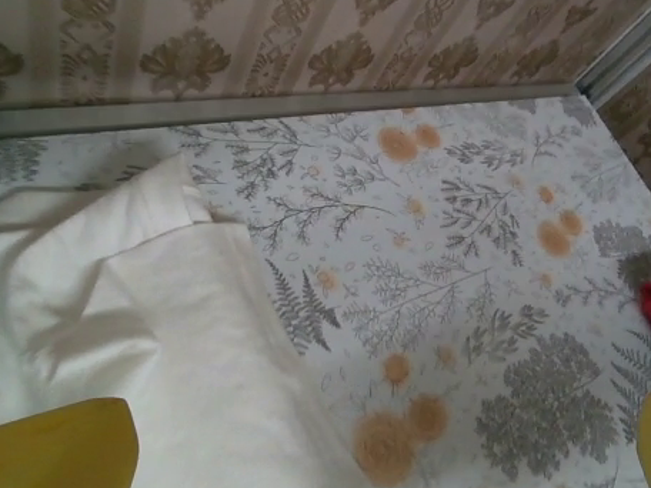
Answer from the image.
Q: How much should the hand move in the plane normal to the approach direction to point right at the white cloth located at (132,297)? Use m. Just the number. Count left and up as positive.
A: [+0.151, -0.119]
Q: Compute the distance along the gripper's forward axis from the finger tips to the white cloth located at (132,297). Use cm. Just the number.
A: 21.1
